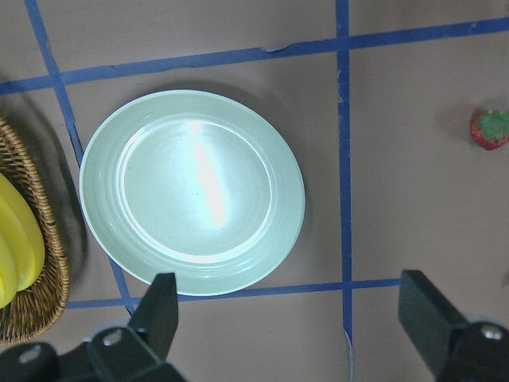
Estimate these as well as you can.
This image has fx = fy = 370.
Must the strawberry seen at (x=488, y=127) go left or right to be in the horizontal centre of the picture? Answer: Left
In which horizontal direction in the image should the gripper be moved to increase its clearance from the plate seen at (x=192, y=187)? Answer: Right
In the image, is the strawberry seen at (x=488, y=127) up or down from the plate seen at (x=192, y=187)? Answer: Up
